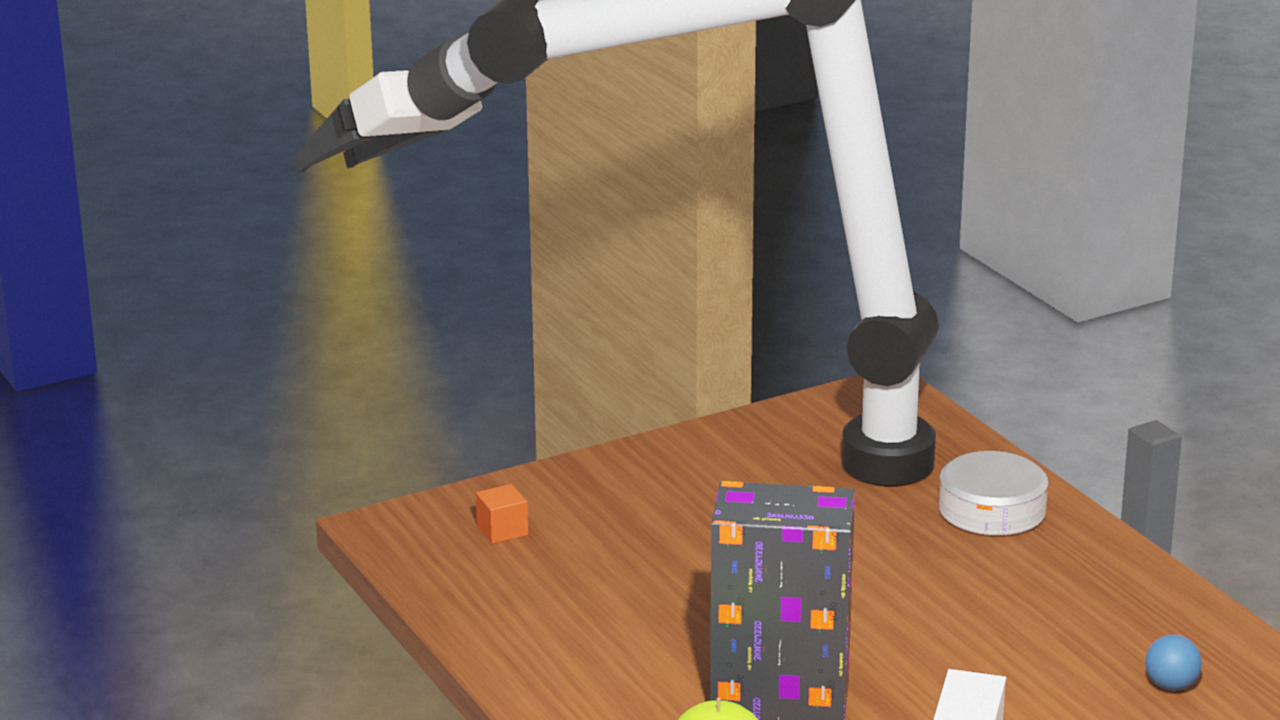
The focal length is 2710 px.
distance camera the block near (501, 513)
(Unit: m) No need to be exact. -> Around 2.1 metres
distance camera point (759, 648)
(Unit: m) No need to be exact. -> Around 1.9 metres
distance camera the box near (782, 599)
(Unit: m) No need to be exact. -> Around 1.9 metres
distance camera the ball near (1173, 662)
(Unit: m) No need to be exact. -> Around 1.9 metres
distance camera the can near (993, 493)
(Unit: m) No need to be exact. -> Around 2.1 metres
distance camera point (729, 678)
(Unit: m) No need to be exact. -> Around 1.9 metres
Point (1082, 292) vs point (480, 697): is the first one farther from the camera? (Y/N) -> Y
